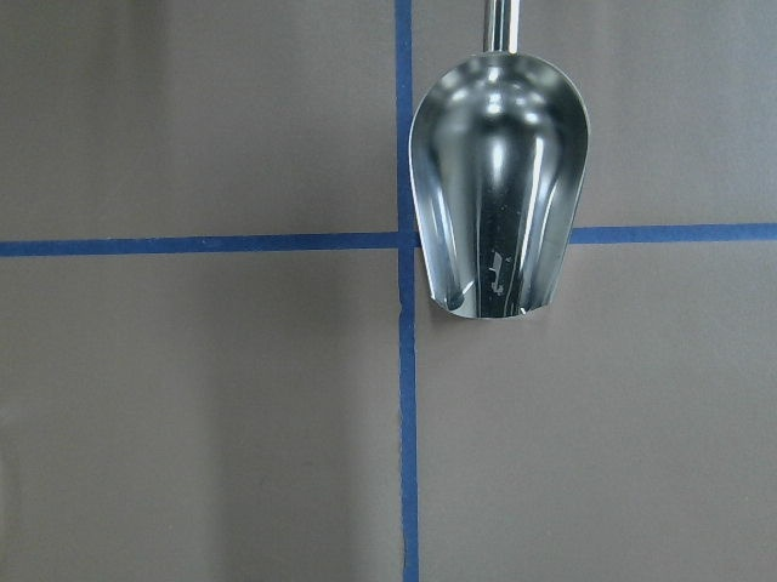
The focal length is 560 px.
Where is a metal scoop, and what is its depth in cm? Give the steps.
Position in the image: (498, 182)
Edges: (409, 159), (585, 159)
Size in the image = 585 − 409 = 176 px
True size ≈ 9.5 cm
Depth = focal length × true size ÷ size in the image = 560 × 9.5 ÷ 176 = 30.2 cm
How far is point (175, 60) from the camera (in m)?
0.354
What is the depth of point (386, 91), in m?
0.348
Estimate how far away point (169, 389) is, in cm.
35.5
